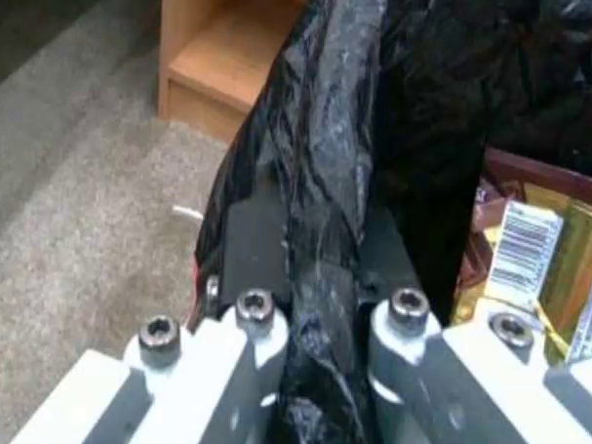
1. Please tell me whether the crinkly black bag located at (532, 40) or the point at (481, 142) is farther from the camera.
The point at (481, 142) is further away.
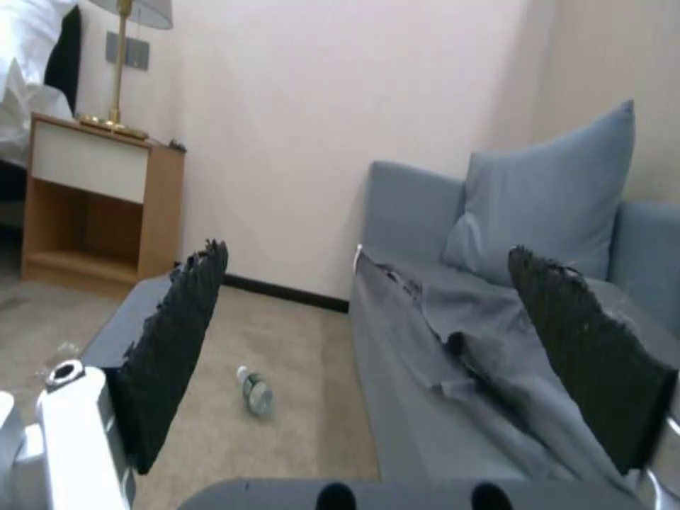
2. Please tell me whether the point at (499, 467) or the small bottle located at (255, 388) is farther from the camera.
The small bottle located at (255, 388) is further away.
